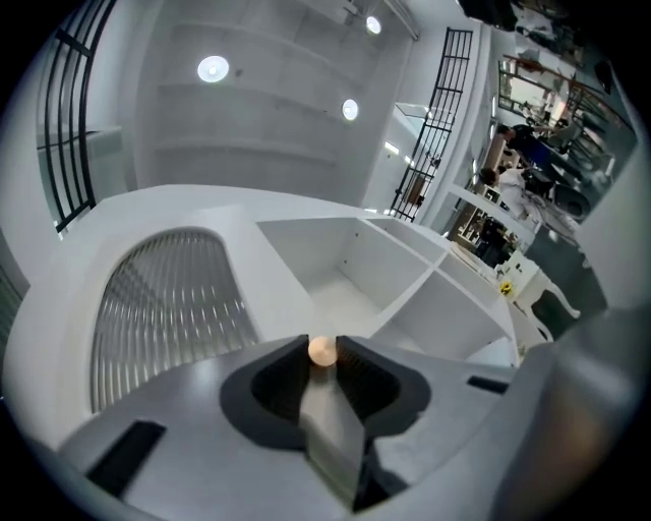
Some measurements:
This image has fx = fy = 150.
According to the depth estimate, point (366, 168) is 4.88 m from the camera.
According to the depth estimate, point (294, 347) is 0.09 m from the camera.
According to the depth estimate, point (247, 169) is 3.57 m from the camera.
